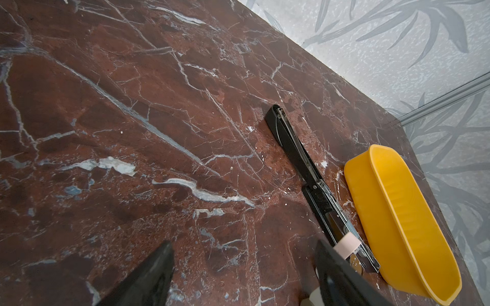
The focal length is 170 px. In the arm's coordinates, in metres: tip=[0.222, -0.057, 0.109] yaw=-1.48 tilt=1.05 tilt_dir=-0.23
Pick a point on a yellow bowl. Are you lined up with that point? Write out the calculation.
Yellow bowl: at (404, 254)
Spot straight below the gripper: (192, 253)
Error right in the picture ≈ 0.307 m
Error up in the picture ≈ -0.004 m
Picture right, in the arm's axes = (cos(yaw), sin(yaw)) = (cos(-1.48), sin(-1.48)) = (0.091, -0.996)
Picture up, in the arm's axes = (-sin(yaw), cos(yaw)) = (0.996, 0.091)
Move = error right * picture right + error up * picture up = 0.307 * (0.091, -0.996) + (-0.004) * (0.996, 0.091) = (0.024, -0.306) m
Target = tip + move = (0.222, -0.057) + (0.024, -0.306) = (0.246, -0.363) m
Length of the move = sqrt(0.024^2 + (-0.306)^2) = 0.307 m
Lined up (within 0.02 m)? 0.307 >= 0.02, so no
